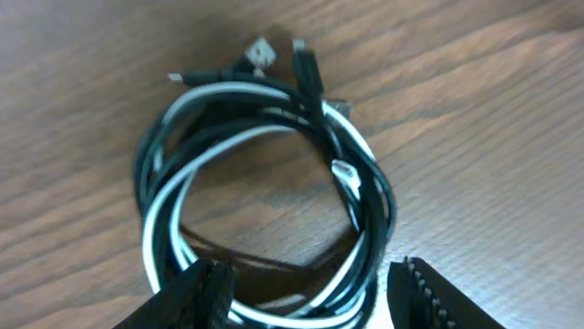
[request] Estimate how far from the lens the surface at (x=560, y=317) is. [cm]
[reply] 17.8 centimetres
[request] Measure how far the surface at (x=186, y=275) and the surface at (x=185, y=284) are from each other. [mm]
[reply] 3 millimetres
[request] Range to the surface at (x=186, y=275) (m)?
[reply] 0.083 metres
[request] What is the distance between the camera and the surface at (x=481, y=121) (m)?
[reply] 0.185 metres
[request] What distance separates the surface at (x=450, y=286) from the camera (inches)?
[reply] 3.0 inches
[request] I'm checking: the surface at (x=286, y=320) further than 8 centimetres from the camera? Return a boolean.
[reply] true
